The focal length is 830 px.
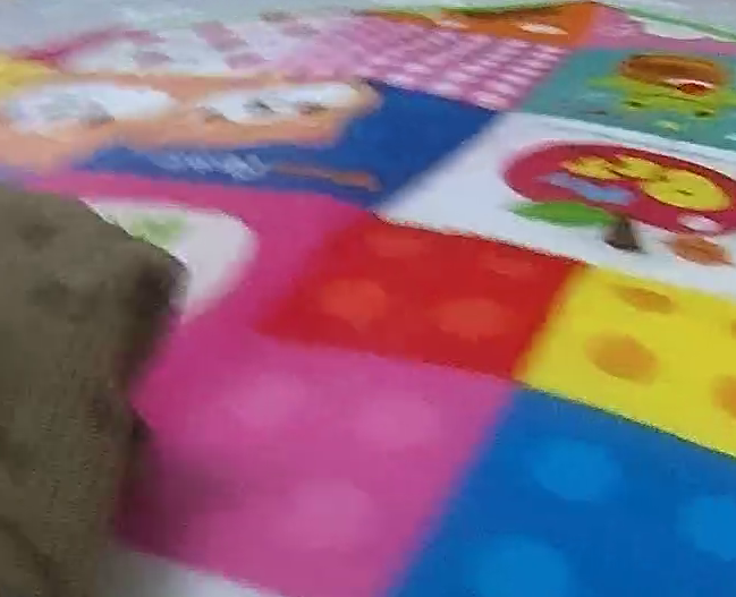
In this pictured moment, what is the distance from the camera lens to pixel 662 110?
52.1 centimetres

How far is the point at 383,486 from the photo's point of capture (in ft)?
0.712

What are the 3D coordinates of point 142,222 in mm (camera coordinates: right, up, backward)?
(-95, 34, -353)

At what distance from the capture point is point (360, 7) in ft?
2.607

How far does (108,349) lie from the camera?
158 mm

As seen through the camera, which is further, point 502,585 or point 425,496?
point 425,496

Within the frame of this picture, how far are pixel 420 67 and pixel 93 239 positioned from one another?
45.0 centimetres

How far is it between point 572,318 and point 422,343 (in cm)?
5.5

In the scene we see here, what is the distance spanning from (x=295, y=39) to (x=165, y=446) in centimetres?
51.0

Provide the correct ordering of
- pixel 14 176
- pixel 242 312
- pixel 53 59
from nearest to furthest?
pixel 242 312 < pixel 14 176 < pixel 53 59

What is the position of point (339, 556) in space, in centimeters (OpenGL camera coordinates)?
(-0.6, -6.1, -19.6)

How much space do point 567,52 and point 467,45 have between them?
3.11 inches

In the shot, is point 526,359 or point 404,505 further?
point 526,359

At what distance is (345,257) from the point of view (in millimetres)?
324

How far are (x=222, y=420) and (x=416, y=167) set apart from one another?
220 millimetres

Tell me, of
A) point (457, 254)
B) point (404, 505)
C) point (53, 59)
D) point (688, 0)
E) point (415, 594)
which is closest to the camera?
point (415, 594)

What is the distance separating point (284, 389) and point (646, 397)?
11.1 centimetres

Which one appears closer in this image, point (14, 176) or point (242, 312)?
point (242, 312)

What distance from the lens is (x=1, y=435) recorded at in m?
0.152

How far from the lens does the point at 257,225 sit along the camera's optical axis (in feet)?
1.135

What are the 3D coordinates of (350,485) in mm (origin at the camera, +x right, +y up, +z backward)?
(-4, -48, -218)

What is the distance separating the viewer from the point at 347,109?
1.660 ft

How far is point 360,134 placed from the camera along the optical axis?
465 millimetres
